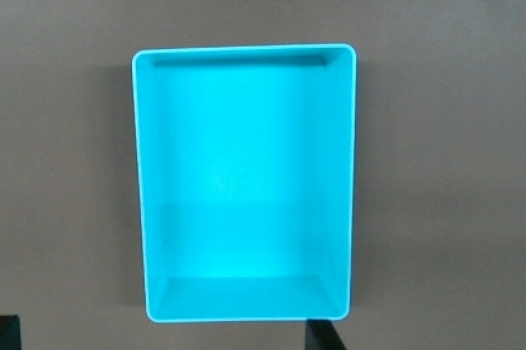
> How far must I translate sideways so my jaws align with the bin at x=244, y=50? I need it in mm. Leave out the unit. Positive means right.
64
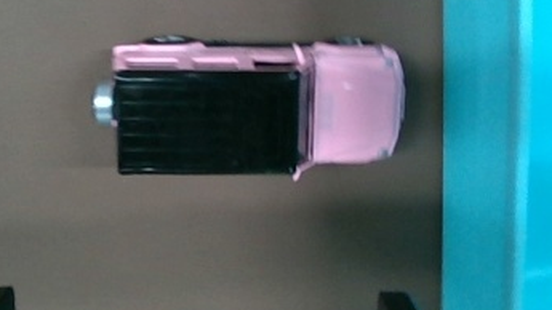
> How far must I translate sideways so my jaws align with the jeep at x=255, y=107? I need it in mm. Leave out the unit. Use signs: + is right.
17
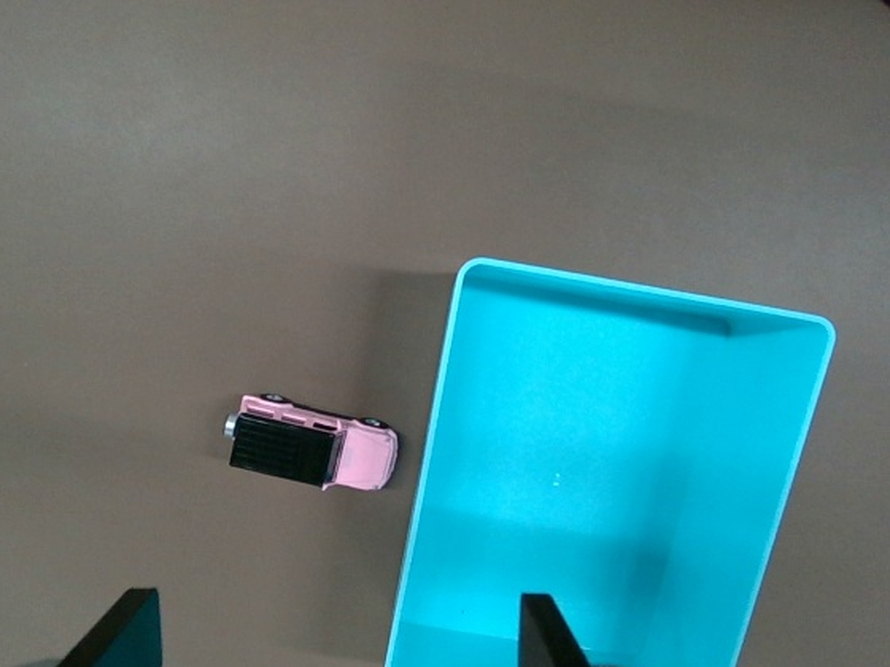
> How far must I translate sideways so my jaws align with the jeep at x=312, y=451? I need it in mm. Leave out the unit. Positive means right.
-39
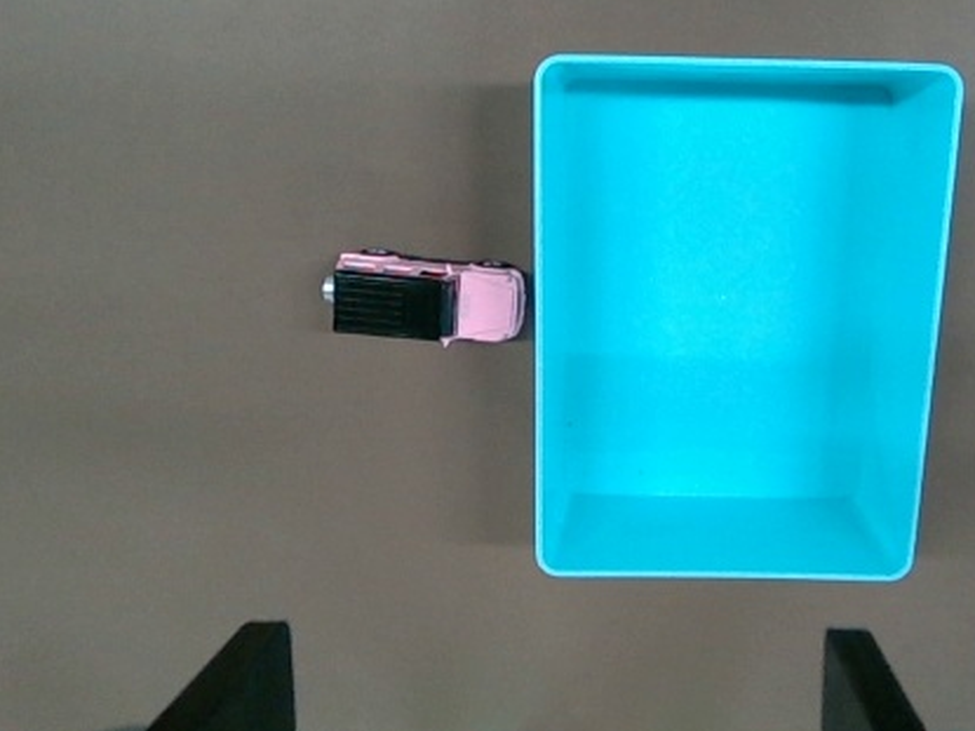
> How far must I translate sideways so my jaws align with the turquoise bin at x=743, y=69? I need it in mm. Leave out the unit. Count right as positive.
82
